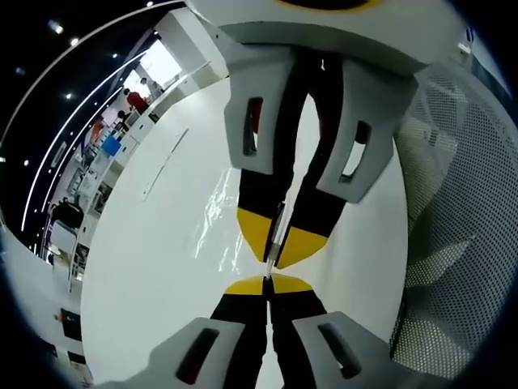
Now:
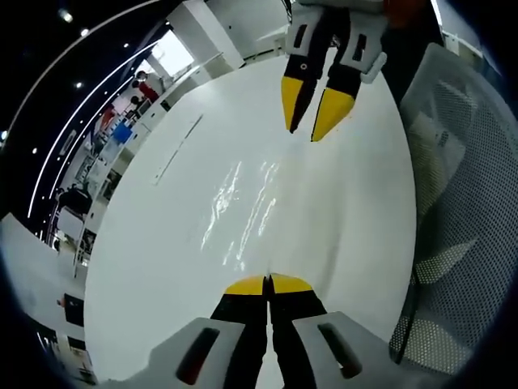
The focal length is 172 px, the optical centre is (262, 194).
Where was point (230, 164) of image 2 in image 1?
[219, 173]
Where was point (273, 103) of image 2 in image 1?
hidden
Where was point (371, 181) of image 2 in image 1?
hidden
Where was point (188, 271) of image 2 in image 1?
[183, 281]
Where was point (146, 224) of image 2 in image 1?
[138, 235]
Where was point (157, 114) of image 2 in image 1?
[145, 126]
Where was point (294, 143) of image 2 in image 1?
hidden
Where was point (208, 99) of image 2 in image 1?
[195, 109]
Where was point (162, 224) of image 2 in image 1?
[154, 235]
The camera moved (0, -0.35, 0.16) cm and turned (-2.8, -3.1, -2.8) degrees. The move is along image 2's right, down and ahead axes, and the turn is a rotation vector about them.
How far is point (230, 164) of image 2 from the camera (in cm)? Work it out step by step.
Match in image 1: (219, 173)
Lens distortion: small
With the camera's turn undone = (219, 173) rotated by (2.8, 3.1, 2.8) degrees = (230, 163)
Shift in y = 163 − 164 = -1 px, too small to triangulate
Depth by eye ≈ 32.4 cm
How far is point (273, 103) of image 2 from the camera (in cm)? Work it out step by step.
Match in image 1: hidden, so can't triangulate
Depth by eye ≈ 38.1 cm
